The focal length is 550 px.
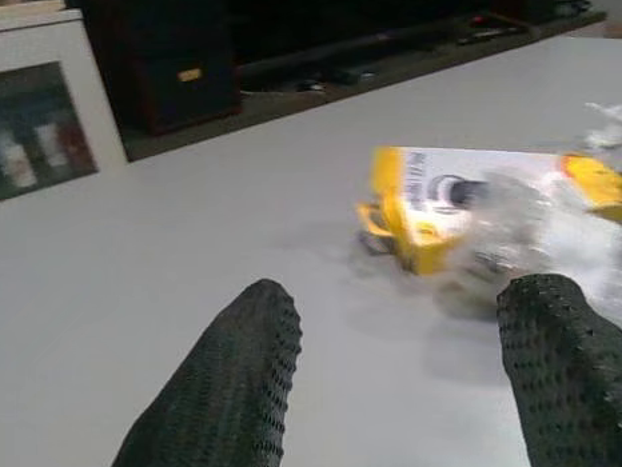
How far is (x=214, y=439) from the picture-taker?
0.203 feet

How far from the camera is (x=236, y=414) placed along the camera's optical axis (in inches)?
2.56

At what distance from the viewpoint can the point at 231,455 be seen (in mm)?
61

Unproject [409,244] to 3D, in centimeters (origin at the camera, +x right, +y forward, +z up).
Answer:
(6.9, 37.6, -0.8)

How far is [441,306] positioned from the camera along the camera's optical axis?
1.143 feet

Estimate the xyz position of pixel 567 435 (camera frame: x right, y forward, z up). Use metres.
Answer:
(0.035, 0.070, -0.027)

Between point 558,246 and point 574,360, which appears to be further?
point 558,246

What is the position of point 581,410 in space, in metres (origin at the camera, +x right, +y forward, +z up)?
(0.035, 0.066, -0.023)

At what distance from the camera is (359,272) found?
1.321ft

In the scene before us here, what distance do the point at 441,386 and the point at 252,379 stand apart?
9.30 inches

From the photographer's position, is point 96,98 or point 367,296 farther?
point 96,98

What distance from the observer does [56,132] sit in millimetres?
1106

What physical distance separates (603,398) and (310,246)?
1.282 ft

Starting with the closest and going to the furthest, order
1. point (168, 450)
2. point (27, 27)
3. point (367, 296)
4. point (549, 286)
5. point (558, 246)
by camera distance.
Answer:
1. point (168, 450)
2. point (549, 286)
3. point (558, 246)
4. point (367, 296)
5. point (27, 27)

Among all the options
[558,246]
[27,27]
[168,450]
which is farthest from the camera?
[27,27]

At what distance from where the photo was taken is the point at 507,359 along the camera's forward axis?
0.309 feet

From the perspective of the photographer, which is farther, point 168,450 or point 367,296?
point 367,296

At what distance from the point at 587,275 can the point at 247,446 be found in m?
0.270

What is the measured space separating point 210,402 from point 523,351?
0.165 ft

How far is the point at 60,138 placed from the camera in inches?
43.78

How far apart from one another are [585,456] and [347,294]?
12.34 inches

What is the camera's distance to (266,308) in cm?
8.8

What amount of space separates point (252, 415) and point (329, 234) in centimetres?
39.9
